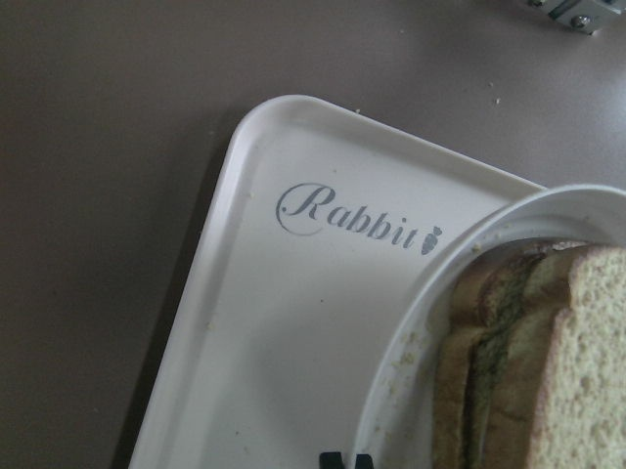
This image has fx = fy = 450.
Using depth, how far is the spot at pixel (563, 266) from the spot at pixel (159, 276)?
A. 8.2 cm
B. 13.9 cm
C. 39.9 cm
D. 23.6 cm
B
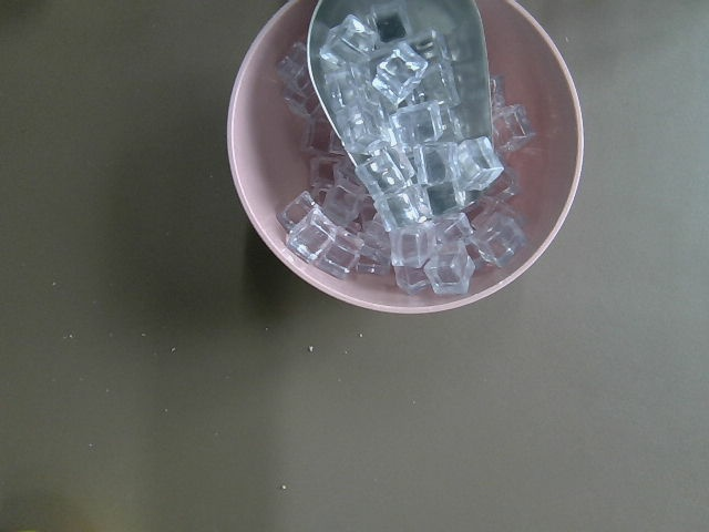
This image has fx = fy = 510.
Using depth, how far is the spot at pixel (337, 349) from the spot at pixel (448, 385)?
A. 4.4 cm
B. 16.0 cm
C. 8.4 cm
C
